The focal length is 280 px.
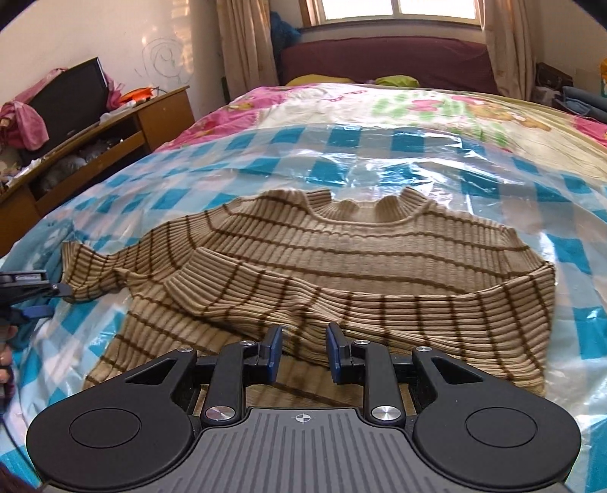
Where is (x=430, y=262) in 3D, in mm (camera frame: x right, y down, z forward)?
(106, 0, 223)

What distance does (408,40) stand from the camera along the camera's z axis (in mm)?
1381

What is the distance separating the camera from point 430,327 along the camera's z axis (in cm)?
18.2

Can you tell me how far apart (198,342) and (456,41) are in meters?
2.14

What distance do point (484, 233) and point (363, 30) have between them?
7.136ft

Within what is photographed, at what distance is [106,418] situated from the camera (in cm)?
4.4

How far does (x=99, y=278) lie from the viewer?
274 millimetres

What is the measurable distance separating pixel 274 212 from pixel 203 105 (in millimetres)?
2163

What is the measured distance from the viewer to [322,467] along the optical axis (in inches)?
1.62

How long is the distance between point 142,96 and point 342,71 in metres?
1.36

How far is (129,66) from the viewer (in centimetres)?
123.2

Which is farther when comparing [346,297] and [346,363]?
[346,297]

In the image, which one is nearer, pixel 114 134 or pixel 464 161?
pixel 464 161

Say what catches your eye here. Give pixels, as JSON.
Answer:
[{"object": "dark screen", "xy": [68, 102]}]

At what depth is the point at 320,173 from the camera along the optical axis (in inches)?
15.74

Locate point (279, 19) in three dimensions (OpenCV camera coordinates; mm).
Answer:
(-205, -1945, 1634)

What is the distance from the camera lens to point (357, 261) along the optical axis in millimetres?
244
